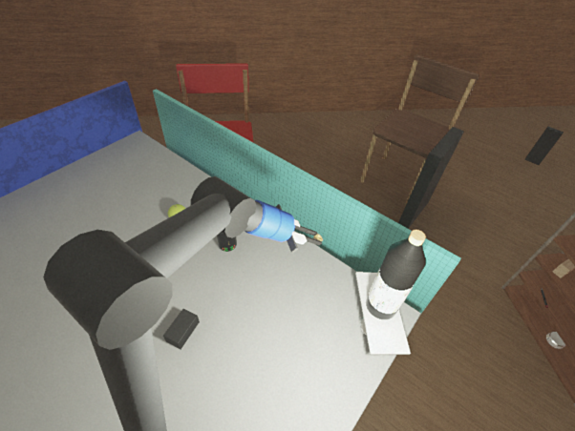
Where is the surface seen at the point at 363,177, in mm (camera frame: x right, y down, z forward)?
(580, -288, 2649)

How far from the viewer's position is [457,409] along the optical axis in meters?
1.639

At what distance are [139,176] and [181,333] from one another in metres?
0.754

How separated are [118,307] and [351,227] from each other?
104.0cm

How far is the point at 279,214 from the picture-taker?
69.2 cm

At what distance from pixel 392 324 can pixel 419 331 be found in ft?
3.628

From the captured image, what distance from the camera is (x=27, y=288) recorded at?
106.9cm

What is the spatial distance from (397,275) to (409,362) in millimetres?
1221

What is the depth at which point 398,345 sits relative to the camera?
89.5 cm

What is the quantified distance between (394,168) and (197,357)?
2.313m

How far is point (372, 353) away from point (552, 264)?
1.506m

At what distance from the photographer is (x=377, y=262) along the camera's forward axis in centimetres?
128.4

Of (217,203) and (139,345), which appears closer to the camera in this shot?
(139,345)

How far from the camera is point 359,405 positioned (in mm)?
899

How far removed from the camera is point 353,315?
106.8 cm

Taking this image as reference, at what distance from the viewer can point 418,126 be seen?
2422mm

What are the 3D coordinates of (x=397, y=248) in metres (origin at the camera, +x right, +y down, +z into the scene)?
(0.247, 0.074, 0.778)

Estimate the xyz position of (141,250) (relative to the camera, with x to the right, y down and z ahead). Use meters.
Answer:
(-0.153, 0.037, 0.363)

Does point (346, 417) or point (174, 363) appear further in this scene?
point (174, 363)

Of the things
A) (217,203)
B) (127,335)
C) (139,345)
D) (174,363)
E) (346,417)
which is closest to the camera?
(127,335)

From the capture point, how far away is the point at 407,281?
2.612 ft

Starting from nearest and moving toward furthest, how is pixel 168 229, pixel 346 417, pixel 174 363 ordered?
pixel 168 229, pixel 346 417, pixel 174 363

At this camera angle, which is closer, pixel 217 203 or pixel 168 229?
pixel 168 229
